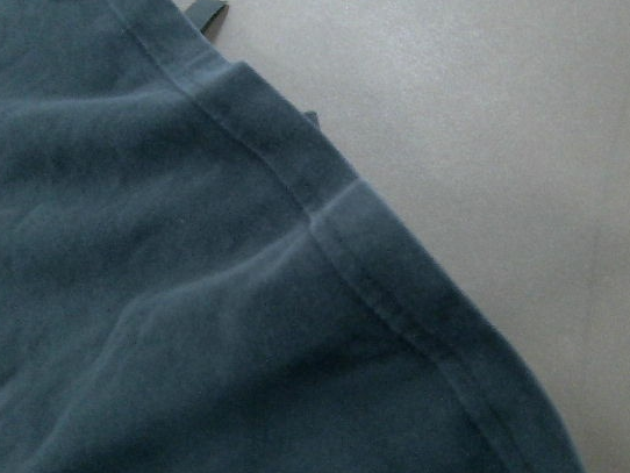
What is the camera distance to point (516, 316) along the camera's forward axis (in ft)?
0.551

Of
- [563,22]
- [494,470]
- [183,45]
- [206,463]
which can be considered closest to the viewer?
[494,470]

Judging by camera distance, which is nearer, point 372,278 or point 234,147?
point 372,278

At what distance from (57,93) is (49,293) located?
89 millimetres

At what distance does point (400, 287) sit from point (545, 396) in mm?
48

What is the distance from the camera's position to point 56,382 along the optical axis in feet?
0.636

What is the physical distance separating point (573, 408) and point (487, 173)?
0.077 metres

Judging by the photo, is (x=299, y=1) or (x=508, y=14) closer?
(x=508, y=14)

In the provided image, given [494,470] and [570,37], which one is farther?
[570,37]

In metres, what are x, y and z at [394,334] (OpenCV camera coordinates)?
(0.023, 0.028, 0.157)

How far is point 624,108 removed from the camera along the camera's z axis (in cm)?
17.4

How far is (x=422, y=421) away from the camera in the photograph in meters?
0.151

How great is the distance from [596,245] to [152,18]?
192mm

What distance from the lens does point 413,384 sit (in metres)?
0.155

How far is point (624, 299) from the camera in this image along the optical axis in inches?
6.30

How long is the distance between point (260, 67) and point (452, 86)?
7.9 cm

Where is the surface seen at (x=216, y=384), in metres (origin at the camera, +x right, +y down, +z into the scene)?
(-0.030, 0.045, 0.164)

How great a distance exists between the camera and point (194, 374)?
0.167m

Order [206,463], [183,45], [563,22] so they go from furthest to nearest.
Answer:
[183,45]
[563,22]
[206,463]

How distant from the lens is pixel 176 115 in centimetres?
19.6

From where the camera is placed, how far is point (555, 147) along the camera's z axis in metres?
0.178

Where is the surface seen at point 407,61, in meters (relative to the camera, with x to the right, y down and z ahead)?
(0.035, -0.066, 0.203)

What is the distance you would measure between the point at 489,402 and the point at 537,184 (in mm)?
73
